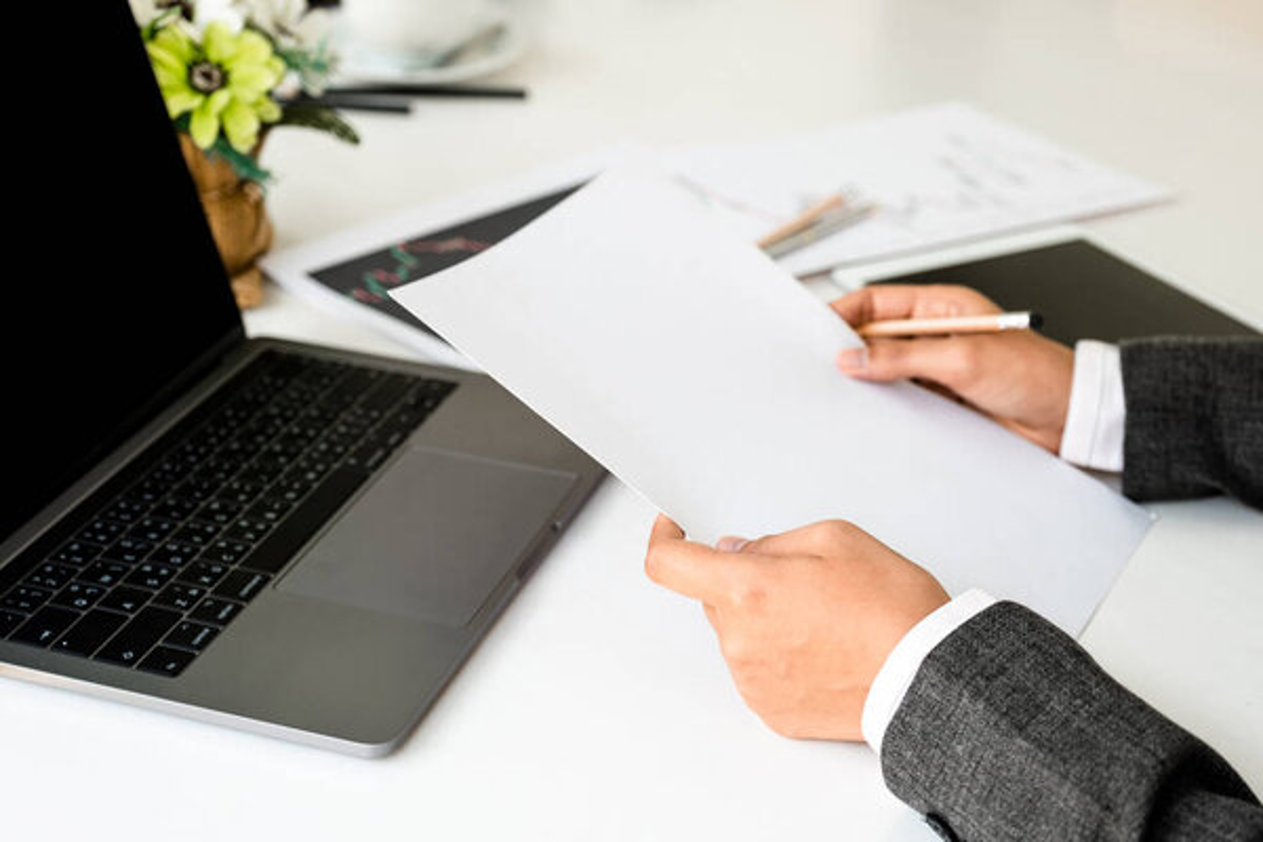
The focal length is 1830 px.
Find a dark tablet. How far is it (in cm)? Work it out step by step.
Position in the image: (1083, 295)
Endpoints: (885, 278), (1255, 333)
Size in the image = sqrt((1255 - 885)**2 + (333 - 278)**2) = 374 px
True size ~ 18.4 cm
Depth = focal length * true size / size in the image = 1830 * 18.4 / 374 = 90.0 cm
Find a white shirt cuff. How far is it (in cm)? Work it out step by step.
Position in the image: (912, 662)
Endpoints: (859, 729), (971, 590)
Size in the image = sqrt((971 - 859)**2 + (729 - 590)**2) = 179 px
True size ~ 6.2 cm
Depth = focal length * true size / size in the image = 1830 * 6.2 / 179 = 63.4 cm
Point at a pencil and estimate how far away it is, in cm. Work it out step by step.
Position in the image: (432, 91)
Endpoints: (329, 89), (525, 91)
Size in the image = sqrt((525 - 329)**2 + (91 - 89)**2) = 196 px
True size ~ 12.4 cm
Depth = focal length * true size / size in the image = 1830 * 12.4 / 196 = 115.8 cm
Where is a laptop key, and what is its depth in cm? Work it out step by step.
Position in the image: (304, 523)
Endpoints: (222, 594), (363, 472)
Size in the image = sqrt((363 - 222)**2 + (594 - 472)**2) = 186 px
True size ~ 7.4 cm
Depth = focal length * true size / size in the image = 1830 * 7.4 / 186 = 72.8 cm
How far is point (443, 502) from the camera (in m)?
0.74
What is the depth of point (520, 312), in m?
0.69
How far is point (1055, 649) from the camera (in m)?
0.64
